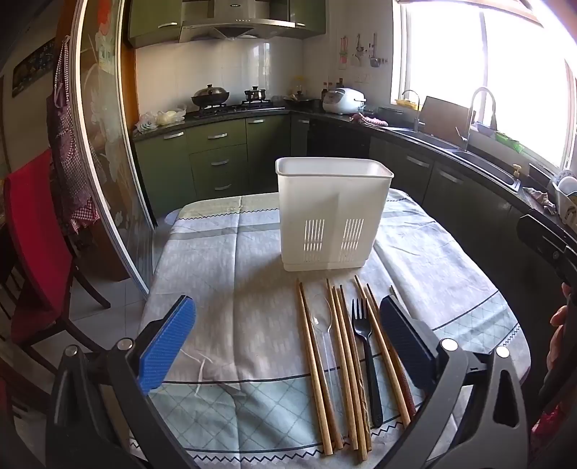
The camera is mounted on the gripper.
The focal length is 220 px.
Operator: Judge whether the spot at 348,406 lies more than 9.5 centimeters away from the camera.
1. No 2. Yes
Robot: 2
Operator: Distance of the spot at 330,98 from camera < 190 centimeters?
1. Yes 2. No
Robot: 1
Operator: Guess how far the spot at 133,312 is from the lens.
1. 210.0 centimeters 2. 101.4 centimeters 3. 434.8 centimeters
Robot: 2
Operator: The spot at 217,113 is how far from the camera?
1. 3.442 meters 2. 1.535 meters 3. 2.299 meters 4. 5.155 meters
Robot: 2
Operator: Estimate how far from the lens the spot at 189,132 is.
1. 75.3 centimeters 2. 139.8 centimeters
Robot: 2
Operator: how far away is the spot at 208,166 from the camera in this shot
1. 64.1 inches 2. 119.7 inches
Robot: 1
